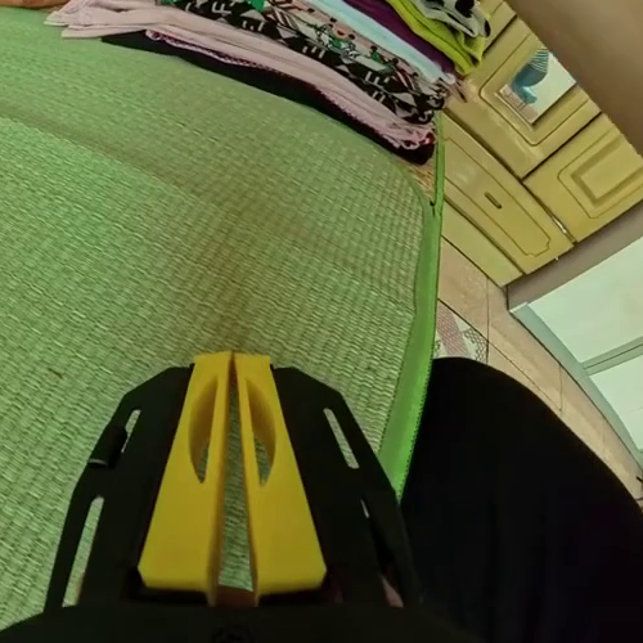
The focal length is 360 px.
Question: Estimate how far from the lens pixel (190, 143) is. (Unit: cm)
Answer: 27.4 cm

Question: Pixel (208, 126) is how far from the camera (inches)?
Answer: 11.6 in

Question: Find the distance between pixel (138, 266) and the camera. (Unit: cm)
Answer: 20.0 cm

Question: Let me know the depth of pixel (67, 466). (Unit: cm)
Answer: 13.8 cm

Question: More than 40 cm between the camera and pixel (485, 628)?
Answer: No

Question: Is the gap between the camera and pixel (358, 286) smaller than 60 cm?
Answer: Yes

